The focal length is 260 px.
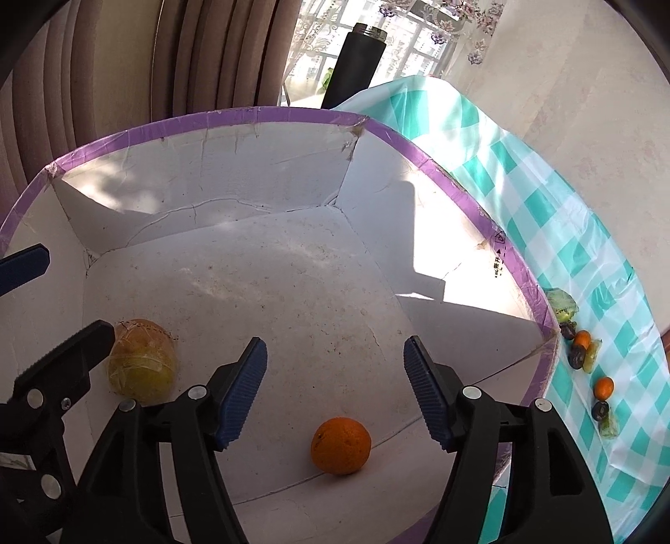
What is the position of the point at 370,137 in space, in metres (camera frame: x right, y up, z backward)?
(0.031, 0.131, -0.215)

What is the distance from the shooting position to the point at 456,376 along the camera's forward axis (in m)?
0.083

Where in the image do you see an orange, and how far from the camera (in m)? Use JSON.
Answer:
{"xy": [340, 445], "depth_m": 0.125}

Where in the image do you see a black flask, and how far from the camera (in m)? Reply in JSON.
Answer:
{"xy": [354, 63], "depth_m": 0.296}

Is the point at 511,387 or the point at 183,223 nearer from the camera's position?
the point at 511,387

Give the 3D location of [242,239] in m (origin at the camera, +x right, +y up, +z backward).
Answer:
(-0.092, 0.036, -0.236)

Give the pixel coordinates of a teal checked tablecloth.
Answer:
[578, 234]

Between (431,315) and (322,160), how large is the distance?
177 millimetres

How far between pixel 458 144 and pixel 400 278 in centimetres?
21.6

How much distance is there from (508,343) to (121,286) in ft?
1.030

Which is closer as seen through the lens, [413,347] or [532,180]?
[413,347]

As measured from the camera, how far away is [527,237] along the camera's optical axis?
0.346 metres

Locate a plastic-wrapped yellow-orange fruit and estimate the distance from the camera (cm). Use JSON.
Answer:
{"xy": [141, 363], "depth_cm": 12.0}

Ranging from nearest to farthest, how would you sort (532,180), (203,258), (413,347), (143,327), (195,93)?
(413,347)
(143,327)
(203,258)
(532,180)
(195,93)

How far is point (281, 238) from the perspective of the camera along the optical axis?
0.249 meters

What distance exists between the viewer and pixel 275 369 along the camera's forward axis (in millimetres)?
175

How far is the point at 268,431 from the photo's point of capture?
146 millimetres

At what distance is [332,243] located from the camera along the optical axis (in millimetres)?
262

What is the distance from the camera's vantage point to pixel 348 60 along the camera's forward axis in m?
0.294

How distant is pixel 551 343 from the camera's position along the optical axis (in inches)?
4.20

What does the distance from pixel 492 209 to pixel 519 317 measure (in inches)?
9.18
